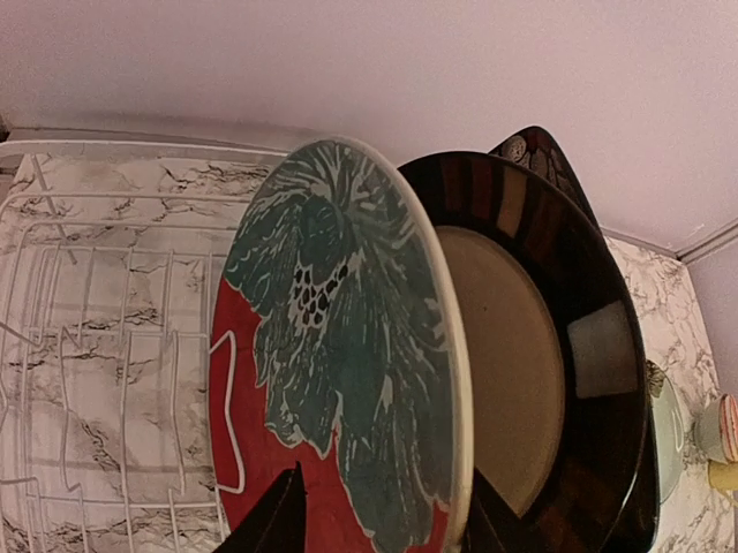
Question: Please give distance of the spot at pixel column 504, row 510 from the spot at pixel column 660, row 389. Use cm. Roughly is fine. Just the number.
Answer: 55

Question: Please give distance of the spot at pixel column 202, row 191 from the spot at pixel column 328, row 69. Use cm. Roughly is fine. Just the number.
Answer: 15

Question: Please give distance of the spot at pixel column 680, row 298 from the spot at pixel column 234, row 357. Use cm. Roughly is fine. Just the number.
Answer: 78

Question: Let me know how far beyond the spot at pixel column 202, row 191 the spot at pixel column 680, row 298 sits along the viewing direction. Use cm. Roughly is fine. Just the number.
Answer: 30

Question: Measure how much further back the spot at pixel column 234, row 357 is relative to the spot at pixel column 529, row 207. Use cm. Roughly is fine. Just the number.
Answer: 8

